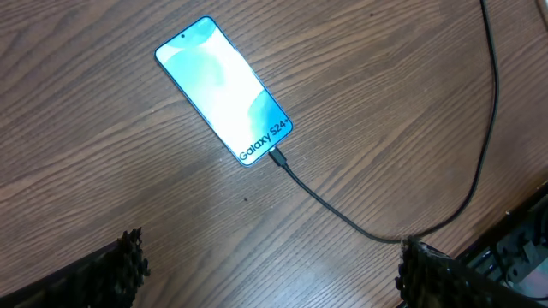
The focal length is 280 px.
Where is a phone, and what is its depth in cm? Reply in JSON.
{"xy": [204, 64], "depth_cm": 29.9}
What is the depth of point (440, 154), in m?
0.384
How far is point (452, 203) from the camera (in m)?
0.389
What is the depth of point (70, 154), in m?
0.277
